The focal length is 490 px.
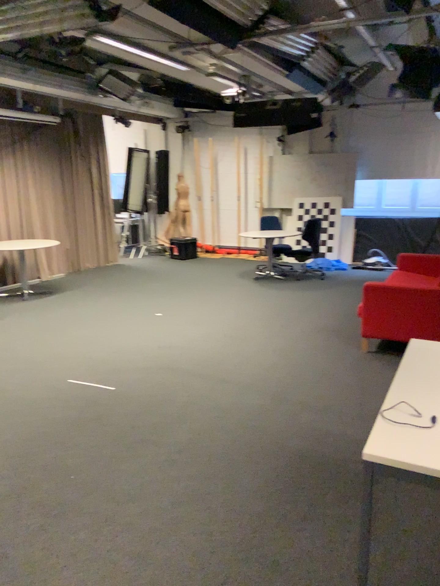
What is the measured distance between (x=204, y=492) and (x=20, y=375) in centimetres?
216

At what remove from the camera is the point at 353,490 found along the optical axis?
2449mm

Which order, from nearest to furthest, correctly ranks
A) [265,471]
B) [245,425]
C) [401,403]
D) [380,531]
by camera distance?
[401,403] → [380,531] → [265,471] → [245,425]

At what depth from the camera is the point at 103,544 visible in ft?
6.81

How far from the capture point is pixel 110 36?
4.08 meters

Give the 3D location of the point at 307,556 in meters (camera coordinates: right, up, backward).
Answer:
(0.36, -1.11, -2.00)

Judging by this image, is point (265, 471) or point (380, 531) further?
point (265, 471)

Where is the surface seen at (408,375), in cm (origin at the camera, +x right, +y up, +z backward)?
(77, -36, -198)

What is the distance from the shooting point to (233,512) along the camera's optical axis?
7.43 ft

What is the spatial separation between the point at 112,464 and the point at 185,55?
3.93 meters

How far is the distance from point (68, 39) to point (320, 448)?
3360mm

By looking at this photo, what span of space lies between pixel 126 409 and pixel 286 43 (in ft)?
11.3

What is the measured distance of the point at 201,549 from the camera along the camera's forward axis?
6.70 feet

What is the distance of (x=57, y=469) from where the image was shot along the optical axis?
2619 mm

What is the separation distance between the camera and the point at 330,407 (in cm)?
331

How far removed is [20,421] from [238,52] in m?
3.71

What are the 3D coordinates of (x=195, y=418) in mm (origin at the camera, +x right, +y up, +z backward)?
(-159, -868, -3182)

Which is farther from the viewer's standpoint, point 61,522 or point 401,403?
point 61,522

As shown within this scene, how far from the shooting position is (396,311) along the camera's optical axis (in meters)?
4.22

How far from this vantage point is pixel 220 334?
4945 millimetres

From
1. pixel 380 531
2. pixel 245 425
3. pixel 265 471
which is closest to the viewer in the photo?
pixel 380 531

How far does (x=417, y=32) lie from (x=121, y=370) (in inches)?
148
